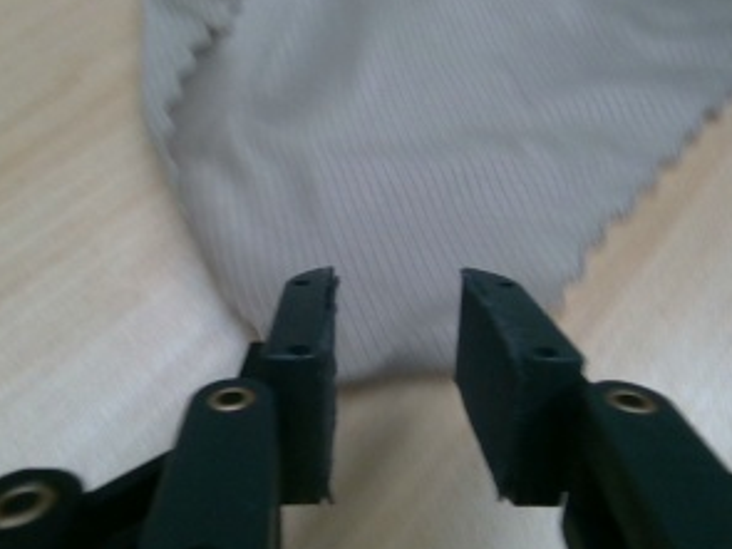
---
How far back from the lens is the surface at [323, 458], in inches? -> around 3.1 inches
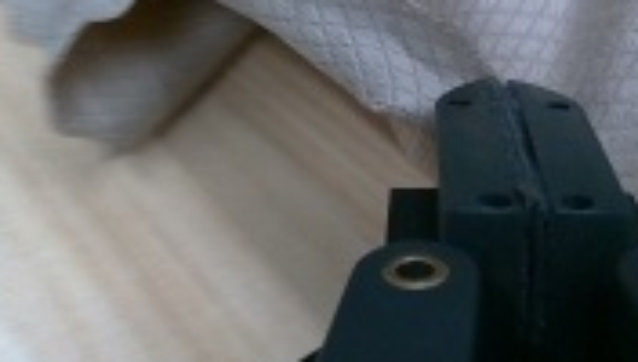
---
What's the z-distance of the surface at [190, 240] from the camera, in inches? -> around 5.6 inches
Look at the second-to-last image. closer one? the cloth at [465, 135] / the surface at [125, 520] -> the surface at [125, 520]
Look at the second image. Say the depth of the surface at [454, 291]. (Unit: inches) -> around 2.7 inches
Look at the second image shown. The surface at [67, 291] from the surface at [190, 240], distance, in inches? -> around 0.8 inches
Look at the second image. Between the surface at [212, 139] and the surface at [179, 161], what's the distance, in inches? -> around 0.3 inches
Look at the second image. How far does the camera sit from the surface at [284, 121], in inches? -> around 5.9 inches
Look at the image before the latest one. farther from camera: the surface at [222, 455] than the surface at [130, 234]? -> no
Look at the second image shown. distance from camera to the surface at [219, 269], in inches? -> around 5.5 inches
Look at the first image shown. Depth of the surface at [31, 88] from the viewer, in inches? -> around 6.8 inches
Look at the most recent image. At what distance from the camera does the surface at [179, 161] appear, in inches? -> around 5.8 inches
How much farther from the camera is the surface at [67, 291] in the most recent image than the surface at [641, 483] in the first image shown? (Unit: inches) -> 3.4 inches
